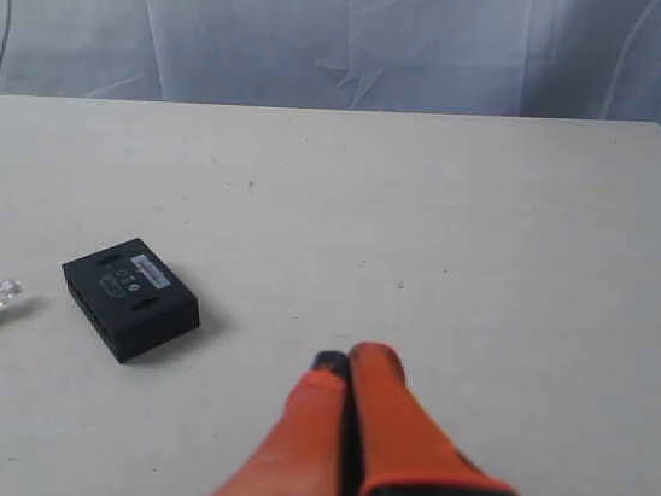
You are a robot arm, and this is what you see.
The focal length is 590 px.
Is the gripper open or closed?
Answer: The gripper looks closed, with its fingers together.
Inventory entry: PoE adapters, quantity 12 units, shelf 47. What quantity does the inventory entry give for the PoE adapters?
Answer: The inventory entry gives a quantity of 12 units.
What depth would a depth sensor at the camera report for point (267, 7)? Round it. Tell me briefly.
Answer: From the viewpoint of this photo, point (267, 7) is 75 centimetres away.
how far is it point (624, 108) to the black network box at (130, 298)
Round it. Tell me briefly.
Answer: Straight-line distance, point (624, 108) to the black network box at (130, 298): 71 centimetres.
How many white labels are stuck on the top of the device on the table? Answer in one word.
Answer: One
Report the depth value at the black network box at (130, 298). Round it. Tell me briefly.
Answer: The distance from the camera to the black network box at (130, 298) is 37 centimetres.
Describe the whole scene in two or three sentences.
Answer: A pale, lightly marked tabletop fills most of the view, with a black box-shaped device carrying a white label on the left and part of a clear, shiny object at the left edge. Orange-red gripper fingers reach in from the bottom. Behind the table hangs a wrinkled blue-grey sheet.
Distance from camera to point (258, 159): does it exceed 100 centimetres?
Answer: No
